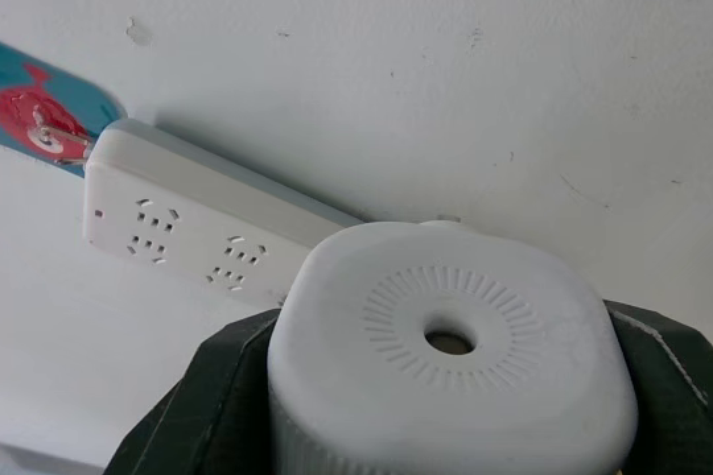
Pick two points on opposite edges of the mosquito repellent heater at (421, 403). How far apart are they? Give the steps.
Actual span ~ 5.1 cm
Endpoints: (271, 403), (634, 403)
Span in pixels = 634 - 271 = 363 px
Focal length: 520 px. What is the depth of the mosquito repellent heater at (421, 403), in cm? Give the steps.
Depth = focal length * actual span / span in pixels = 520 * 5.1 / 363 = 7.3 cm
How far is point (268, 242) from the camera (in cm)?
24.5
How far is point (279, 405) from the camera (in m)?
0.07
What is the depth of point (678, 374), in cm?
6.9
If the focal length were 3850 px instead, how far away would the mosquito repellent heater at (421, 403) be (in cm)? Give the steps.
Depth = focal length * actual span / span in pixels = 3850 * 5.1 / 363 = 54.1 cm
